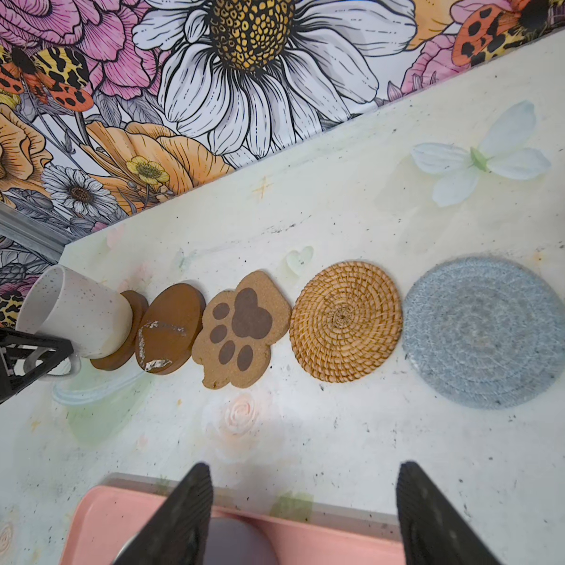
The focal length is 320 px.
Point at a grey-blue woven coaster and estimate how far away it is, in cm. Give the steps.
Location: (487, 322)
Endpoints: (484, 408), (490, 257)
Apparent size = sqrt((490 - 484)^2 + (408 - 257)^2) = 151 px
Actual size: about 10.4 cm
Depth = focal length * actual size / apparent size = 320 * 10.4 / 151 = 22.0 cm
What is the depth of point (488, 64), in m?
0.321
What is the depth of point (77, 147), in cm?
49.1
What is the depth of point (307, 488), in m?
0.247
